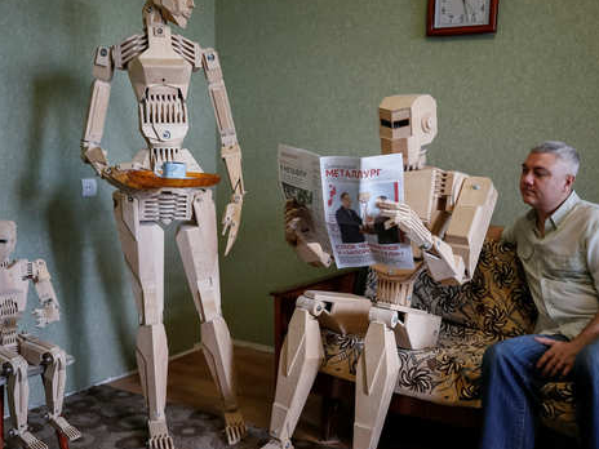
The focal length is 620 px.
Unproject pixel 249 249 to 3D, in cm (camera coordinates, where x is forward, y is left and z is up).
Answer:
(365, 29, -15)

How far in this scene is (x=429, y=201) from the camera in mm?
2117

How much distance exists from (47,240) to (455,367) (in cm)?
187

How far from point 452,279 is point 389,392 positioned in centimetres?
45

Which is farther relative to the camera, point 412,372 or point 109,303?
point 109,303

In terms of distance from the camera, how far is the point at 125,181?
2.26 meters

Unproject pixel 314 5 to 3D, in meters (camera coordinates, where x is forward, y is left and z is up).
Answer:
(3.31, -0.08, 1.15)

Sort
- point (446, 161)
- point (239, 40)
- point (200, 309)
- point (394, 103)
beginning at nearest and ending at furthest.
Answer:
point (394, 103) → point (200, 309) → point (446, 161) → point (239, 40)

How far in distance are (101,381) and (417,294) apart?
1623mm

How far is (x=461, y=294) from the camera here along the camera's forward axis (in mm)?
2596

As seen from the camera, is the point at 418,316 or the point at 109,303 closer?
the point at 418,316

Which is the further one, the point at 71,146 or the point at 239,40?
the point at 239,40

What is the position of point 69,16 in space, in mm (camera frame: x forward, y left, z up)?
(2845, 1033, 934)

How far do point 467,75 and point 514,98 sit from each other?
0.25m

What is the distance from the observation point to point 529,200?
215 cm

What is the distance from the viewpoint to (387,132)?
213 centimetres

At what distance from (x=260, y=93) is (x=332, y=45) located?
0.52m

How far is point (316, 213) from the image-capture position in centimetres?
203

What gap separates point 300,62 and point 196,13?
68 centimetres

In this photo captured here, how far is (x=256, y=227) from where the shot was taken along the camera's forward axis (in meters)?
3.61

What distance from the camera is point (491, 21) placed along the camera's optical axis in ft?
9.14

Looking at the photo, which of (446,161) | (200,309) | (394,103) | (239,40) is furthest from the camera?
(239,40)

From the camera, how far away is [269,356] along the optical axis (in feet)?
11.7
